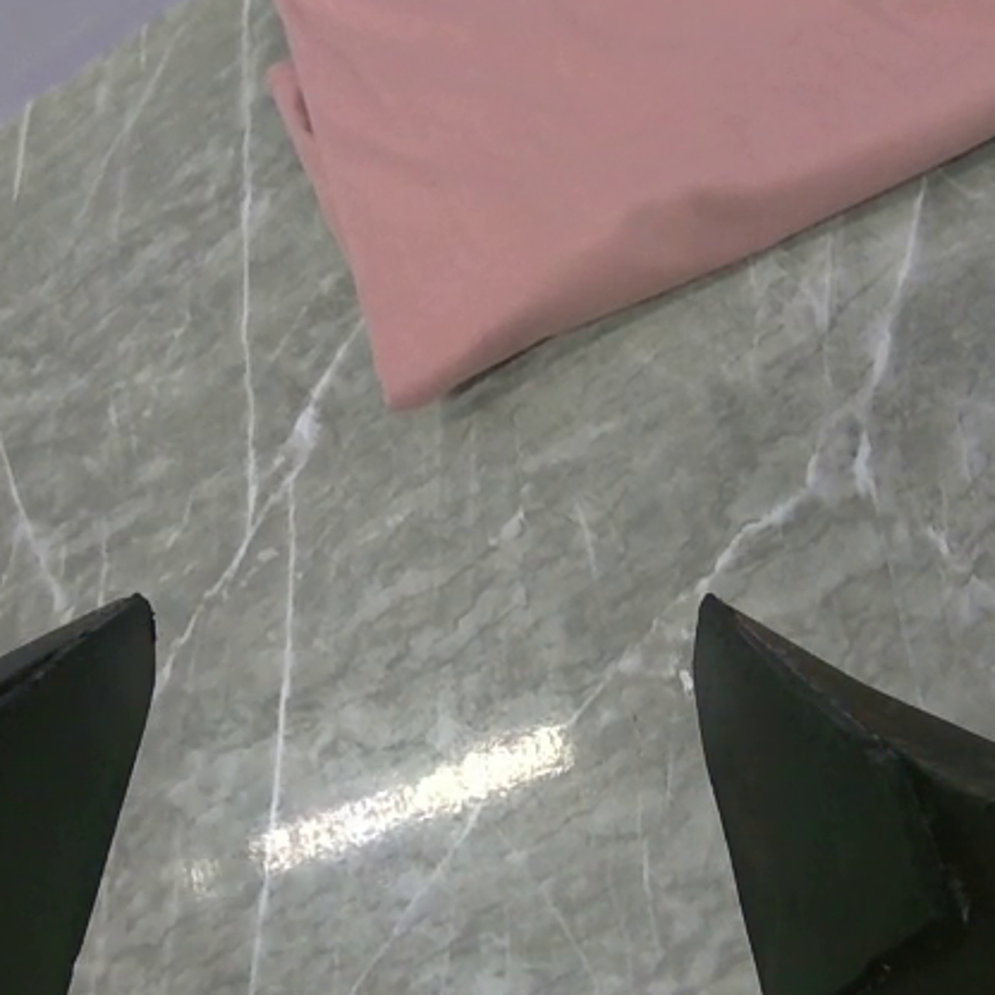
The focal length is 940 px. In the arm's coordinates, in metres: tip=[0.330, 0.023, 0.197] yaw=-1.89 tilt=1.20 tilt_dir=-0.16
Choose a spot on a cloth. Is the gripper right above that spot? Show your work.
Cloth: at (546, 130)
Spot straight below the gripper: (660, 711)
Gap right in the picture ≈ -0.021 m
Gap up in the picture ≈ 0.210 m
Picture right, in the arm's axes = (cos(yaw), sin(yaw)) = (cos(-1.89), sin(-1.89)) = (-0.314, -0.949)
Picture up, in the arm's axes = (-sin(yaw), cos(yaw)) = (0.949, -0.314)
Move = gap right × picture right + gap up × picture up = -0.021 × (-0.314, -0.949) + 0.210 × (0.949, -0.314) = (0.206, -0.046) m
Target = tip + move = (0.330, 0.023) + (0.206, -0.046) = (0.536, -0.023) m
Distance to move = √(0.206² + (-0.046)²) = 0.211 m
Lined up (within 0.02 m)? 0.211 ≥ 0.02, so no
